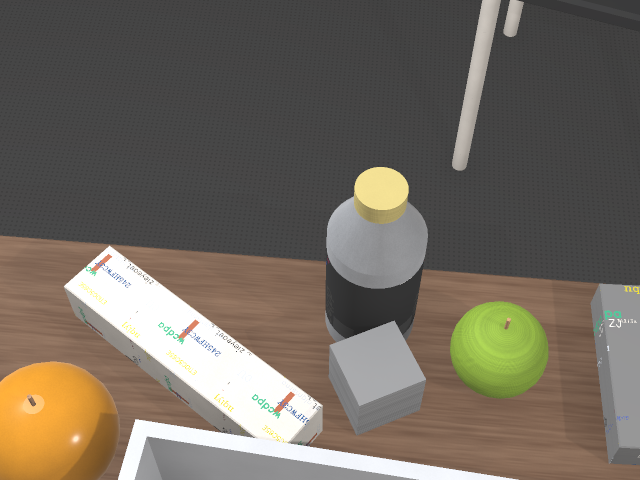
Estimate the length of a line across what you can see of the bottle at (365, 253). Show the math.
Real size ≈ 5.8 cm
Opposite edges: (326, 253), (424, 255)
Apparent size = √((424 − 326)² + (255 − 253)²) = 98 px
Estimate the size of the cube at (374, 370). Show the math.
Real size ≈ 5.9 cm
Opposite edges: (359, 334), (394, 419)
Apparent size = √((394 − 359)² + (419 − 334)²) = 92 px
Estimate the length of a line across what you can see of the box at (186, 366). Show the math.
Real size ≈ 5.3 cm
Opposite edges: (169, 390), (217, 326)
Apparent size = √((217 − 169)² + (390 − 326)²) = 80 px
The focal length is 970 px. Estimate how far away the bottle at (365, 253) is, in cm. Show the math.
Distance = focal length × real size ÷ apparent size = 970 × 5.8 ÷ 98 = 57.4 cm
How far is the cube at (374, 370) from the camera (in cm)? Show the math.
Distance = focal length × real size ÷ apparent size = 970 × 5.9 ÷ 92 = 62.2 cm
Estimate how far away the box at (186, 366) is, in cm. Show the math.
Distance = focal length × real size ÷ apparent size = 970 × 5.3 ÷ 80 = 64.3 cm
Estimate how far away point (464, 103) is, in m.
1.693
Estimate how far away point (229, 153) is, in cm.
185.4
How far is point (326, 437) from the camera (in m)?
0.609
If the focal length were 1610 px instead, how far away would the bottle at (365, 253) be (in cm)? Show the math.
Distance = focal length × real size ÷ apparent size = 1610 × 5.8 ÷ 98 = 95.3 cm
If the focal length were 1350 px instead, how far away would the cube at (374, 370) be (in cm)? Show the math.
Distance = focal length × real size ÷ apparent size = 1350 × 5.9 ÷ 92 = 86.6 cm
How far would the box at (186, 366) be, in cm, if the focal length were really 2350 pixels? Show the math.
Distance = focal length × real size ÷ apparent size = 2350 × 5.3 ÷ 80 = 155.7 cm
